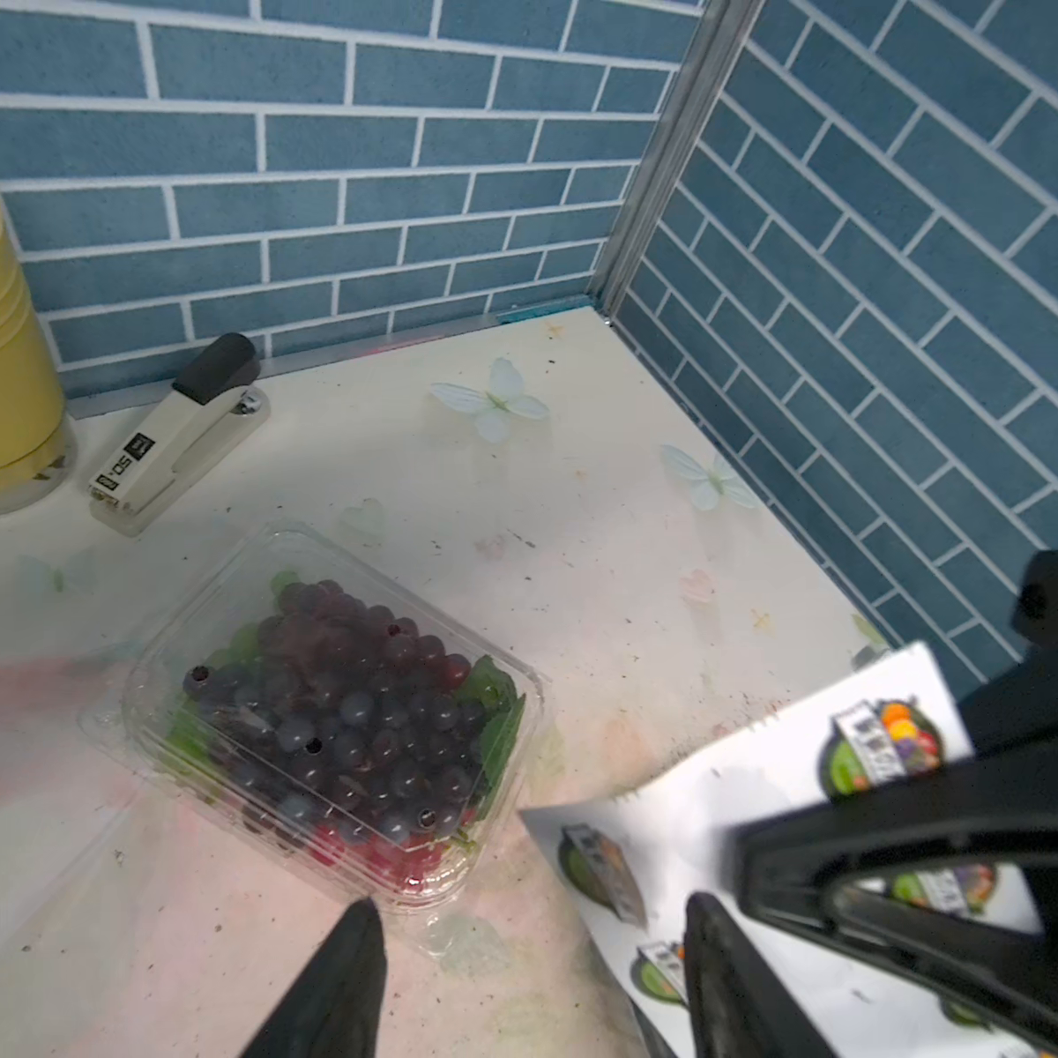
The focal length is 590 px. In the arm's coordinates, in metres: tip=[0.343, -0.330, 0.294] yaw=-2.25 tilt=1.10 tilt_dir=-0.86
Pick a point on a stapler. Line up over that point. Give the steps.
Stapler: at (182, 438)
Going straight down, the gripper lands at: (354, 976)
Error right in the picture ~ -0.162 m
Error up in the picture ~ 0.282 m
Picture right, in the arm's axes = (cos(yaw), sin(yaw)) = (cos(-2.25), sin(-2.25)) = (-0.628, -0.778)
Picture up, in the arm's axes = (-sin(yaw), cos(yaw)) = (0.778, -0.628)
Move = error right * picture right + error up * picture up = -0.162 * (-0.628, -0.778) + 0.282 * (0.778, -0.628) = (0.321, -0.051) m
Target = tip + move = (0.343, -0.330) + (0.321, -0.051) = (0.664, -0.381) m
Length of the move = sqrt(0.321**2 + (-0.051)**2) = 0.325 m
Already lined up (within 0.02 m)? 0.325 >= 0.02, so no
